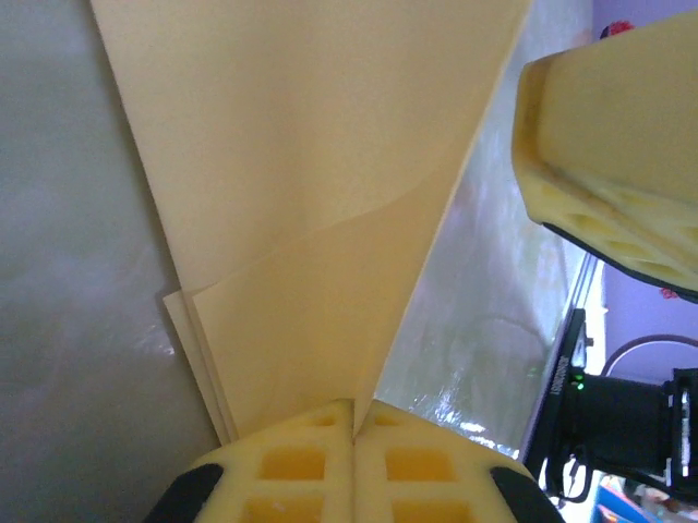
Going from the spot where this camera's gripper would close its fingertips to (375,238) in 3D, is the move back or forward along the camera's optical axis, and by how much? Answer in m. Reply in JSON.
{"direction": "forward", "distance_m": 0.021}

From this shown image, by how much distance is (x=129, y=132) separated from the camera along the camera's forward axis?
0.062 m

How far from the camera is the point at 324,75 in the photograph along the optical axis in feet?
0.319

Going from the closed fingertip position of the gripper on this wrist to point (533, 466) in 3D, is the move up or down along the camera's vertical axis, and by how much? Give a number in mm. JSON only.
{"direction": "down", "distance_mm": 100}

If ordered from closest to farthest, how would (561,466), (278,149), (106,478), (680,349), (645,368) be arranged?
1. (106,478)
2. (278,149)
3. (561,466)
4. (680,349)
5. (645,368)

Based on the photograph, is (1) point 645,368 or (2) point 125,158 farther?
(1) point 645,368

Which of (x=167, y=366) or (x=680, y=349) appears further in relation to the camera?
(x=680, y=349)

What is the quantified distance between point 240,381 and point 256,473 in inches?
0.77

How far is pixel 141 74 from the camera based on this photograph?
0.063 meters

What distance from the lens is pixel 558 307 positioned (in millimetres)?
339

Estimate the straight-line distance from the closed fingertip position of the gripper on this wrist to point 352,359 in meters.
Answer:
0.011

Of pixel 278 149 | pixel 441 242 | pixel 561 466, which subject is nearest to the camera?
pixel 278 149

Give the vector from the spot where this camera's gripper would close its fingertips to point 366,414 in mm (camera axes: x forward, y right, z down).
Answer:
(-14, 2, -1)

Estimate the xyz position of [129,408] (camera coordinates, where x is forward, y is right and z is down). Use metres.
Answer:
(0.064, -0.033, 0.022)

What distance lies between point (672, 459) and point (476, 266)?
21.7 centimetres

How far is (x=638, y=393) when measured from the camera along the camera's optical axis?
0.978ft

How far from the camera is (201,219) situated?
0.073 meters

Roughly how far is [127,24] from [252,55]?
2.4cm

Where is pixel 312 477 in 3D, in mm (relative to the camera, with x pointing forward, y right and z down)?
(72, -6, 37)

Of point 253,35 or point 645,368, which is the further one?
point 645,368

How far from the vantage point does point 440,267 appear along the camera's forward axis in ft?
0.500

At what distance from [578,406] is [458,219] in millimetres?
226

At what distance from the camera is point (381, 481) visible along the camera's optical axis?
0.061 meters

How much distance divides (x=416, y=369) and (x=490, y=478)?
8.0 cm

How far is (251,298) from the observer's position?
0.082 meters

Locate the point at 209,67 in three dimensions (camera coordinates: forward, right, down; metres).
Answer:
(0.073, -0.024, -0.033)

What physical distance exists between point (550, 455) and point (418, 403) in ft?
0.662
